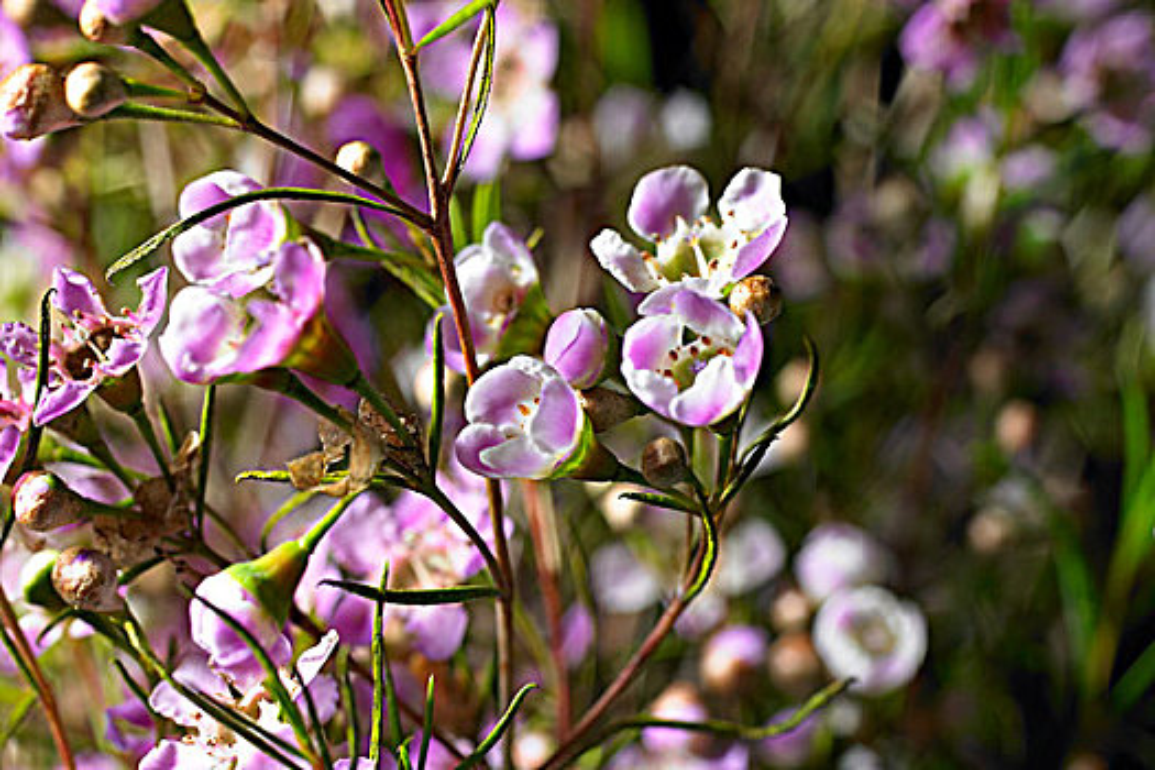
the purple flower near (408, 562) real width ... 18 mm
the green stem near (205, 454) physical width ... 1 mm
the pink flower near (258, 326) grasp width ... 13 mm
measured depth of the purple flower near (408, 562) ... 196 mm
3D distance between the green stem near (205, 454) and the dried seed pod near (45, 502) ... 16 mm
